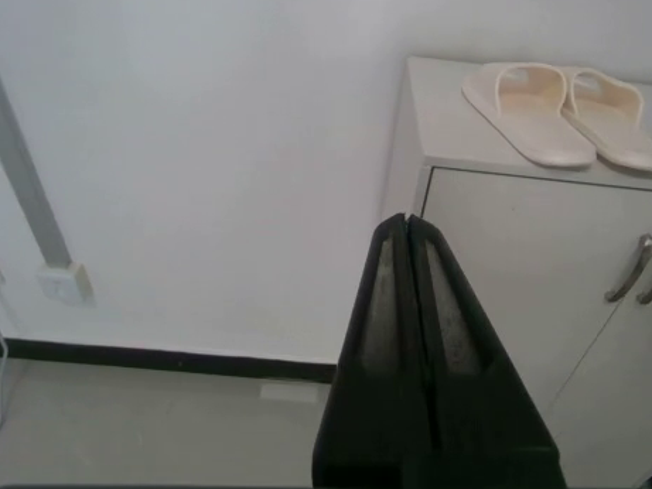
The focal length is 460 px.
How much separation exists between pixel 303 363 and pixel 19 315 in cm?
62.8

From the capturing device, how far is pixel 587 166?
0.416 m

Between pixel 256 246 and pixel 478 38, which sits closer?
pixel 478 38

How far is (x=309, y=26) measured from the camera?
2.137 feet

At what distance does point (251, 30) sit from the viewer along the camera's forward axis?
26.03 inches

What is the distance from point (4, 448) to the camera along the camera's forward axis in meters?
1.007

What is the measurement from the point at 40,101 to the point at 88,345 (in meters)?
0.590

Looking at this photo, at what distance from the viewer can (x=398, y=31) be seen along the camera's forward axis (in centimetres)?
64.7

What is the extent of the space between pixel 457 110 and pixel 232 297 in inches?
25.63

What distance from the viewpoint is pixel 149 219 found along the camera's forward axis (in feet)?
2.864

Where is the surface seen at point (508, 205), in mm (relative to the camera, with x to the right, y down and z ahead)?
(179, -38, 438)

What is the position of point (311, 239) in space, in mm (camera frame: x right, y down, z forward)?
(-25, -9, 876)

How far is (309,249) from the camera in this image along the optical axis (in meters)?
0.892

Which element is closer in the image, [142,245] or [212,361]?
[142,245]

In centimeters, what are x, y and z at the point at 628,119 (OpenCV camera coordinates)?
(33.5, -13.9, 48.1)

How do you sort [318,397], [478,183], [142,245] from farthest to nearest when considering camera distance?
1. [318,397]
2. [142,245]
3. [478,183]

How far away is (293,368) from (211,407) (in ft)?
0.669

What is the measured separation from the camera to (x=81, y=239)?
0.913m

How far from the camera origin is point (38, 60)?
2.320 ft

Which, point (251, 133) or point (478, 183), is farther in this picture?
point (251, 133)

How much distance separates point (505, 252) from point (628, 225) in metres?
0.128

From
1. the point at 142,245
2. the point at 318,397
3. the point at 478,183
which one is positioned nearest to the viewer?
the point at 478,183

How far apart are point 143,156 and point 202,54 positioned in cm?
20.7
